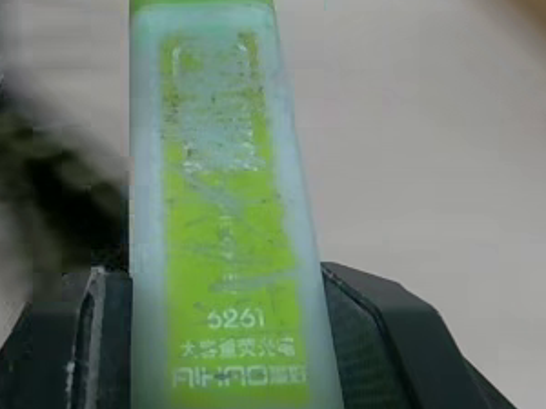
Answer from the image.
[request] Give the 3D distance separating the spot at (84, 368) and the spot at (195, 379). [mm]
[reply] 15
[request] How far away does the spot at (212, 291) sit from the point where this was shot? [mm]
[reply] 86
[request] what is distance of the spot at (250, 144) to the camera
[mm]
[reply] 101
[request] which one closer to camera, the spot at (195, 379) or the spot at (261, 149)?
[reply] spot at (195, 379)
[request] How far back from the lens is the spot at (230, 379)? [mm]
[reply] 80
[request] Tell me the distance from the viewpoint to the spot at (421, 331). [mm]
[reply] 76
[request] From the camera, how far is the spot at (84, 368)? [mm]
[reply] 68
